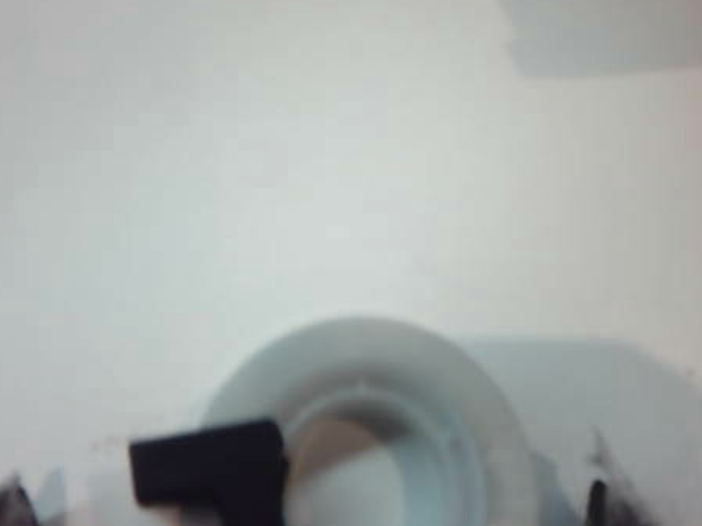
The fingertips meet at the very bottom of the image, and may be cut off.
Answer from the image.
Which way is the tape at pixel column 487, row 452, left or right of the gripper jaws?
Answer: right
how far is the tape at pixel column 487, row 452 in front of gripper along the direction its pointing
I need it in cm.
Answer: about 1.0 centimetres
